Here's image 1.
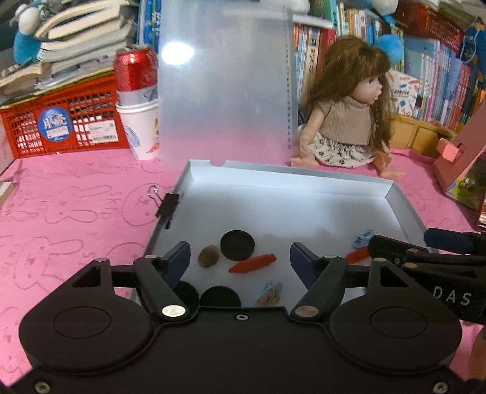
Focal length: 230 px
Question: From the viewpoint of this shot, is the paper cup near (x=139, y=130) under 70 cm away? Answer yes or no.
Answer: yes

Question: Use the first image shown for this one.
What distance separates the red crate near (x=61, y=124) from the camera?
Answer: 33.7 cm

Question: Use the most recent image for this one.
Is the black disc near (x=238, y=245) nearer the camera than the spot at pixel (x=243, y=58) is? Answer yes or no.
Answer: yes

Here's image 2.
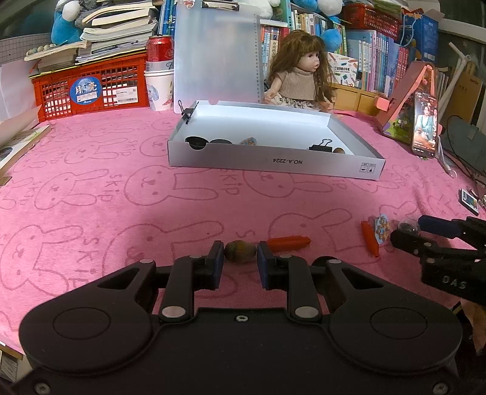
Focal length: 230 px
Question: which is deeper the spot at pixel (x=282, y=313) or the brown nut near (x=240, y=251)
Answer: the brown nut near (x=240, y=251)

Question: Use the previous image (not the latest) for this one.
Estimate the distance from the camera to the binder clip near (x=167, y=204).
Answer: 21.7 cm

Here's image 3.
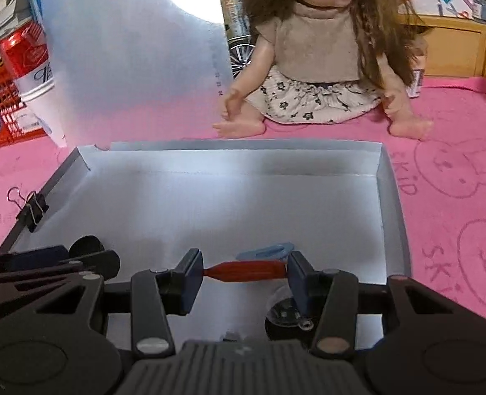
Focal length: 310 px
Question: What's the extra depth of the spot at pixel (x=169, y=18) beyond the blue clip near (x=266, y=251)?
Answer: 10.6 cm

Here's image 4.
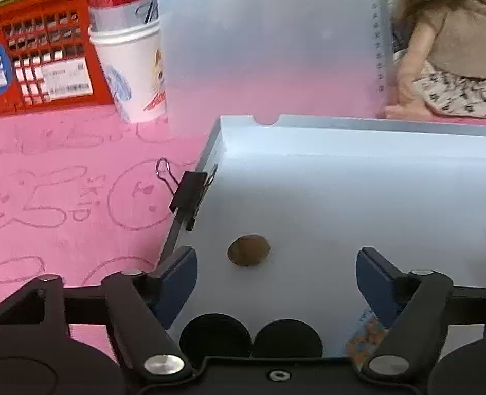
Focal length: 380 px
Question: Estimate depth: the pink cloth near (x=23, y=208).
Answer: 27.8 cm

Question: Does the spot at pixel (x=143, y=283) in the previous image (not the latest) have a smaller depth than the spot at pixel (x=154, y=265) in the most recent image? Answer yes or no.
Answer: yes

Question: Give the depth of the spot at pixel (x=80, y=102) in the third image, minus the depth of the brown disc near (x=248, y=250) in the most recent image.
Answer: 11.6 cm

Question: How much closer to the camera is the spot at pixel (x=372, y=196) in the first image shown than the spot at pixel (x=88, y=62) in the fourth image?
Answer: 8.0 cm

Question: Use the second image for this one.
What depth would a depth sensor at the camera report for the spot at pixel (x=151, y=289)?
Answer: 8.1 cm

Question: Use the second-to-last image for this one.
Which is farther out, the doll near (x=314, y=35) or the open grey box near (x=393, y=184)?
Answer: the doll

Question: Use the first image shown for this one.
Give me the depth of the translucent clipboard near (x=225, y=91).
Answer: 33.7 cm

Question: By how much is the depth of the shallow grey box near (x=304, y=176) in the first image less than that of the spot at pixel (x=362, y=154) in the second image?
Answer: 4.7 cm

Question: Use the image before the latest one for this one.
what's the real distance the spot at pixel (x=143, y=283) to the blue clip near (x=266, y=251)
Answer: 12.0 cm

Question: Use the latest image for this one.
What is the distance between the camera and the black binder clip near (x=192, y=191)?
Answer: 22.8 cm

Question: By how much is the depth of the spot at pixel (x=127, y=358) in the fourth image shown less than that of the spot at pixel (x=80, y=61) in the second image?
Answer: 32.9 cm

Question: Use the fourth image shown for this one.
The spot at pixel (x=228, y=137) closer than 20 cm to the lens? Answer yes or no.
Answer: no

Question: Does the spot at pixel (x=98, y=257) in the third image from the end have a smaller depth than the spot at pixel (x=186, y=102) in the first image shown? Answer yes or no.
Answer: yes

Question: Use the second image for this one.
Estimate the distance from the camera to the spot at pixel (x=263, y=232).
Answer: 19.9 cm

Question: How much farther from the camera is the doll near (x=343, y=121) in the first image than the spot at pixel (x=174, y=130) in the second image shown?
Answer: 5.6 cm

